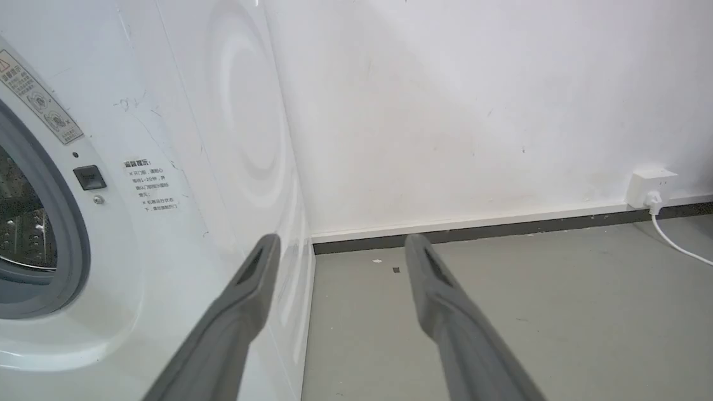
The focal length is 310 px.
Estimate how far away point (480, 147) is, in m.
0.764
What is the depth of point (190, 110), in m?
0.280
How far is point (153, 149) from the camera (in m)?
0.246
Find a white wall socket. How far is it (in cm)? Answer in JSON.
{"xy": [650, 180], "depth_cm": 76.5}
